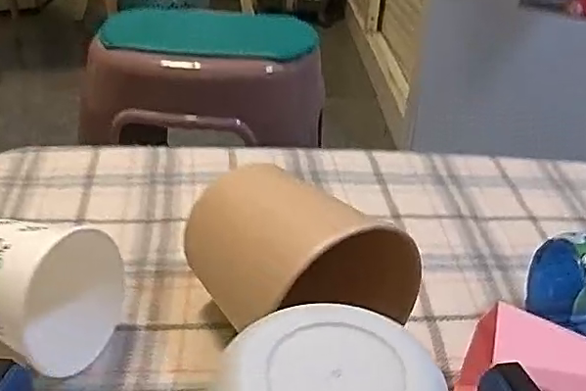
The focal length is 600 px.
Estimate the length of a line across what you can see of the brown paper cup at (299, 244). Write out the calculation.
True size ~ 11.0 cm
Edges: (184, 250), (414, 240)
Apparent size = sqrt((414 - 184)**2 + (250 - 240)**2) = 230 px
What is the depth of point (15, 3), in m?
2.016
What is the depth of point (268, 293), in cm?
23.4
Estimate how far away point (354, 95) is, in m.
1.804
